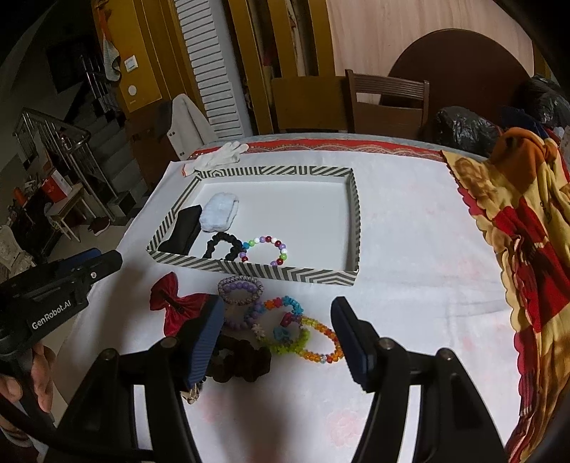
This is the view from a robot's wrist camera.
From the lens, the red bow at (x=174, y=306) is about 10.6in away.
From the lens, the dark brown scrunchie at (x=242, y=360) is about 8.2in away.
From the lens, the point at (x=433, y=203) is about 13.3in away.
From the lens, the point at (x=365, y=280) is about 10.6in away.
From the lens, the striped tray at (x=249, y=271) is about 11.2in away.
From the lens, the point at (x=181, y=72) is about 31.0in away.
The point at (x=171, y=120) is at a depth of 34.5in.
